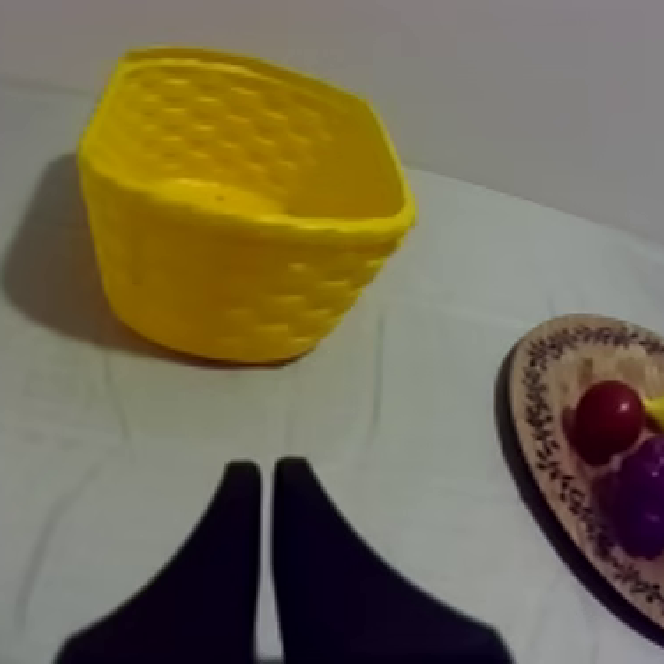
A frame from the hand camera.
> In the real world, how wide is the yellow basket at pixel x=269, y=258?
17 centimeters.
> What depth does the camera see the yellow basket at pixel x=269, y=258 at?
34 centimeters.
